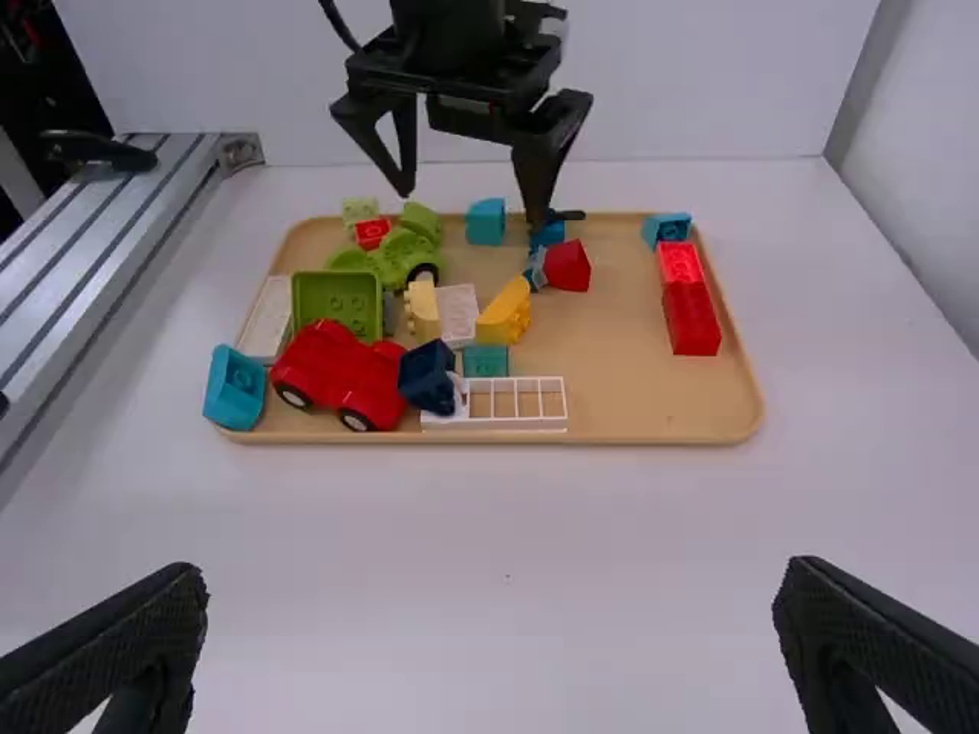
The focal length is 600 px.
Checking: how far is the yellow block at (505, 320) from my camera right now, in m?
About 0.43 m
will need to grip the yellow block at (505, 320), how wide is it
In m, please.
About 0.03 m
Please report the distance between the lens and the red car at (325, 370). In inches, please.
About 16 in
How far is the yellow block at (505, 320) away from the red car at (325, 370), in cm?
About 13 cm
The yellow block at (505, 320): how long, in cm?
About 5 cm
